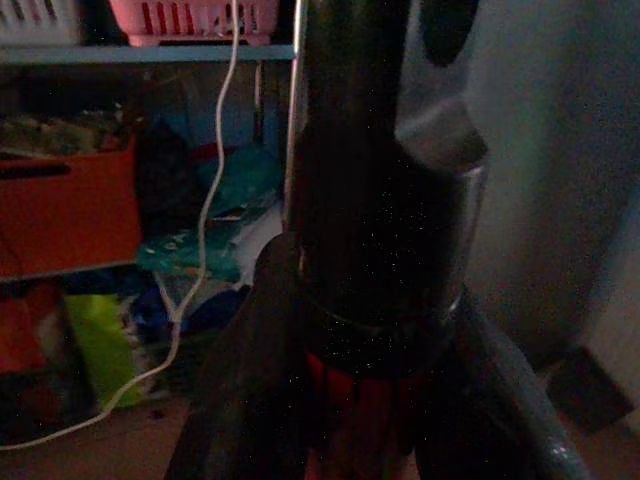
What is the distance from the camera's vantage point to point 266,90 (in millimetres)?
949

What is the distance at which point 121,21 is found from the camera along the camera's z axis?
589 millimetres

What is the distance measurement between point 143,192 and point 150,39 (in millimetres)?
261

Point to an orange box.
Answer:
(70, 205)

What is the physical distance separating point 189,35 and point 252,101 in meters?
0.365

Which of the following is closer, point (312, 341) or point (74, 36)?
point (312, 341)

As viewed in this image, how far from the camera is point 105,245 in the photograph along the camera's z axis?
0.742 meters

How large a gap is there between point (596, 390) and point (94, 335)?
1.178 metres

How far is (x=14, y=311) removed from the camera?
0.755 metres

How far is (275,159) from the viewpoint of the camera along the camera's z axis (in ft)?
3.058

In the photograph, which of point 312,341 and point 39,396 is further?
point 39,396

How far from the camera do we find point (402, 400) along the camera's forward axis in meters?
0.062

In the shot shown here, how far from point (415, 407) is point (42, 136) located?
881mm

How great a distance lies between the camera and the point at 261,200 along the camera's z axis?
2.893 feet

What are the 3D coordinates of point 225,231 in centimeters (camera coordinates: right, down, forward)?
(-19.4, -1.8, 79.8)

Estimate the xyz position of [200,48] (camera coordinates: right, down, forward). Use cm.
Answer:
(-19.6, -30.4, 64.0)

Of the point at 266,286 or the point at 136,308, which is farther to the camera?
the point at 136,308

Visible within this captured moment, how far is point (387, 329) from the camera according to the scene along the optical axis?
0.186 feet
